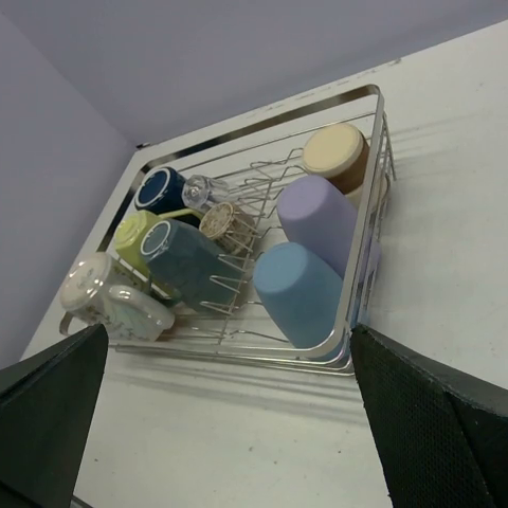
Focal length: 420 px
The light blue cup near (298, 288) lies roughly 17.9 cm from the fingertips.
